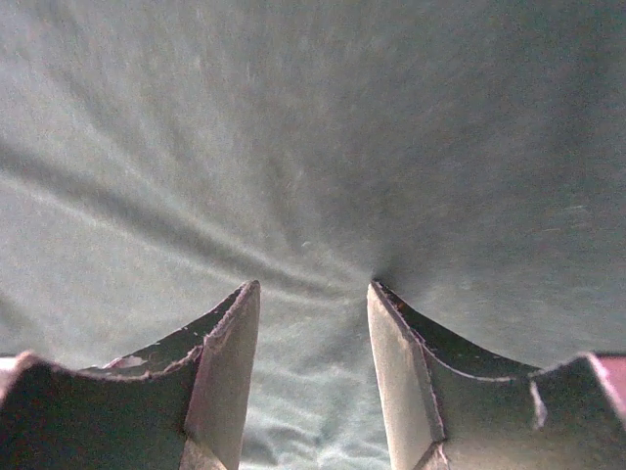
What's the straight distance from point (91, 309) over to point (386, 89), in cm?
Around 26.8 cm.
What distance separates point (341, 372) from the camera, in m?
About 0.212 m from the camera.
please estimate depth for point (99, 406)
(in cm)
About 4.7 cm.
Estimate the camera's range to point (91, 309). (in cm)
About 27.8 cm from the camera.
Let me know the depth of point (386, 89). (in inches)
Estimated at 4.3 in.
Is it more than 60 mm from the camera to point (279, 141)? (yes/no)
yes
